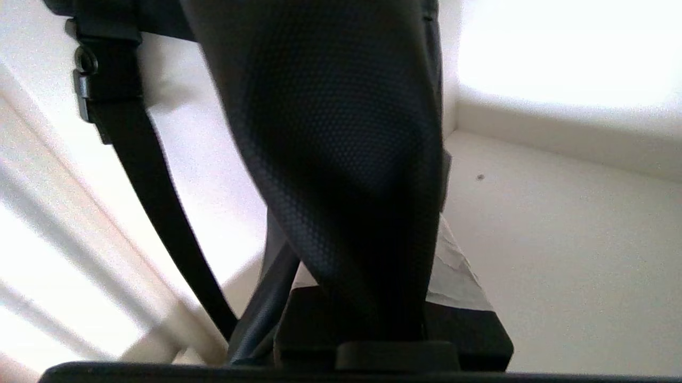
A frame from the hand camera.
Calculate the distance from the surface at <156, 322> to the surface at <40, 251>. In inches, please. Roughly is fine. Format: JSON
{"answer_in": 4}
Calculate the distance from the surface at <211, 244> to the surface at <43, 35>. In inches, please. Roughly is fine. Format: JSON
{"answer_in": 6}
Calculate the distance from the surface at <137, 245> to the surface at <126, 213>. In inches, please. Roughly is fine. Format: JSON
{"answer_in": 1}
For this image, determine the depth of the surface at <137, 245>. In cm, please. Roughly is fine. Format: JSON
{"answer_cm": 24}
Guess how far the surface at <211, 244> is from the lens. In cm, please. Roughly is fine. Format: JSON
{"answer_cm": 26}
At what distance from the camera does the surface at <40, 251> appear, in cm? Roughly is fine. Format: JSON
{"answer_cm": 20}
